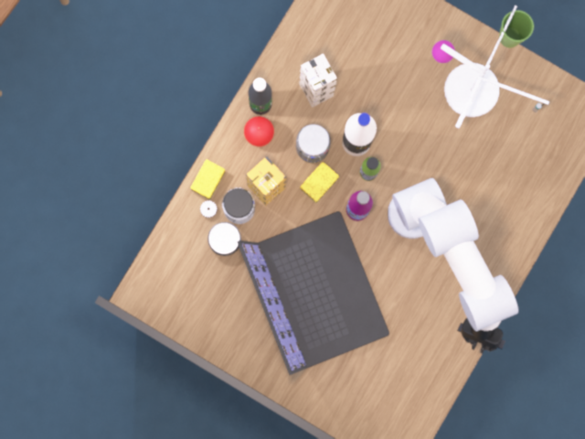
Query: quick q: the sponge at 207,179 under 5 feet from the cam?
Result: No.
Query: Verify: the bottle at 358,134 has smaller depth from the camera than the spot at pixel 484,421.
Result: Yes.
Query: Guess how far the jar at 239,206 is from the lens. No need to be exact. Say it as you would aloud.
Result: Eleven feet.
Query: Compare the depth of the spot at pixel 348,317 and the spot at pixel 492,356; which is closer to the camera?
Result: The spot at pixel 348,317.
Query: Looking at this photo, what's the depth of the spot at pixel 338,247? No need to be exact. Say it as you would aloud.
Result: Eleven feet.
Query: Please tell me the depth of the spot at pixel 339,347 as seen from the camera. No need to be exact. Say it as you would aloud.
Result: Eleven feet.
